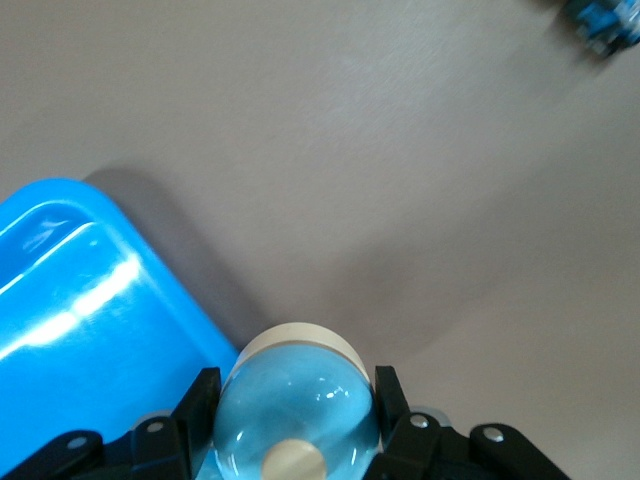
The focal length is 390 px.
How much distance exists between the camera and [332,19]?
8.46 inches

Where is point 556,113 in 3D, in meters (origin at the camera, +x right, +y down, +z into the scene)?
(0.136, -0.074, 0.222)

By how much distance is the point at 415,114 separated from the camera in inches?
8.71

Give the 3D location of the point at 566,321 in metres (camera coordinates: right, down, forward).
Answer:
(0.151, 0.050, 0.238)

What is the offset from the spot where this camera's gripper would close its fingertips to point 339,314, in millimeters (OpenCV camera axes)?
(21, -16, 70)

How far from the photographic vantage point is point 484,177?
0.741 ft

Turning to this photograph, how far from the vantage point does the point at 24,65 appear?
0.215m

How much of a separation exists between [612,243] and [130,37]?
0.307 metres

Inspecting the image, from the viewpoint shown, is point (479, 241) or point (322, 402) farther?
point (479, 241)

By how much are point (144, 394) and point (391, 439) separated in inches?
7.26

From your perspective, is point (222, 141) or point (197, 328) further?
point (222, 141)

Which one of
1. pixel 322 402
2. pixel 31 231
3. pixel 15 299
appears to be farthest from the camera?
pixel 15 299

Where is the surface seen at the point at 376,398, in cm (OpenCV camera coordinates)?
(2.0, 5.8, 14.4)

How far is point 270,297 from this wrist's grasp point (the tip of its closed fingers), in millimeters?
76

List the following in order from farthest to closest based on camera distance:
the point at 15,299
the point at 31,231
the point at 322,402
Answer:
the point at 15,299
the point at 31,231
the point at 322,402

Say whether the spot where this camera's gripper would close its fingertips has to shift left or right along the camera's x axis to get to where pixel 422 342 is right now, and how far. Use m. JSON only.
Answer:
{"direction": "right", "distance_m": 0.072}

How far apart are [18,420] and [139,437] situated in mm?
192

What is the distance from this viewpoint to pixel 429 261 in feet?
0.759

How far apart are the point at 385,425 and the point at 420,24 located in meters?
0.206

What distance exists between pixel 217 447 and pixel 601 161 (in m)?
0.251

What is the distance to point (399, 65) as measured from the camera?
218mm

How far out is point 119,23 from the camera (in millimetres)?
214

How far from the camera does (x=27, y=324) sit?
0.742 feet

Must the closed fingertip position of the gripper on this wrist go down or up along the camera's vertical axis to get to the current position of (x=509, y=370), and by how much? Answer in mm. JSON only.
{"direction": "down", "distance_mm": 21}

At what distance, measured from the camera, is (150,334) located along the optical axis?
228 millimetres

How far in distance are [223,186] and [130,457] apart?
15.1 centimetres

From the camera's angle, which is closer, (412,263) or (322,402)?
(322,402)
